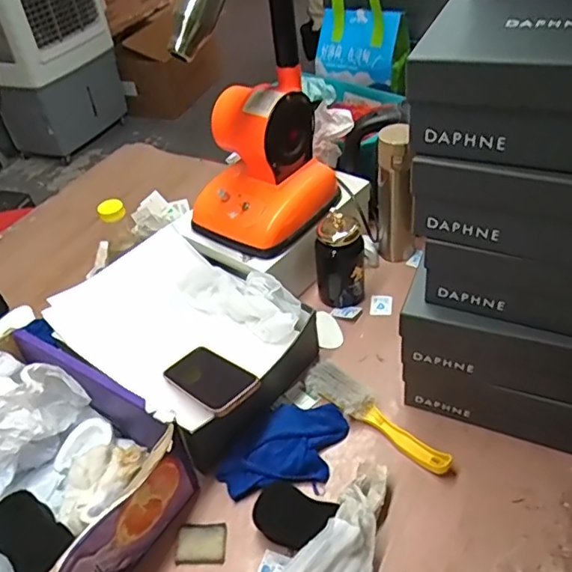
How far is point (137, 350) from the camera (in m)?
0.801
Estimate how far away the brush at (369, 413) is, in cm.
78.7
